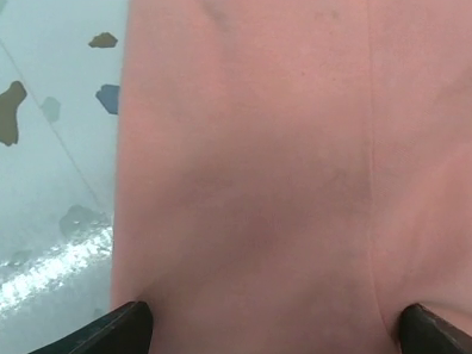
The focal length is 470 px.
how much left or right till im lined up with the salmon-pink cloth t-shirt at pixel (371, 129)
About 32 mm right.
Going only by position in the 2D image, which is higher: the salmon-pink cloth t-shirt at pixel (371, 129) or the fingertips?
The salmon-pink cloth t-shirt at pixel (371, 129) is higher in the 2D image.
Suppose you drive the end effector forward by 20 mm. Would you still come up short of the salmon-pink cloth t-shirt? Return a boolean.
true
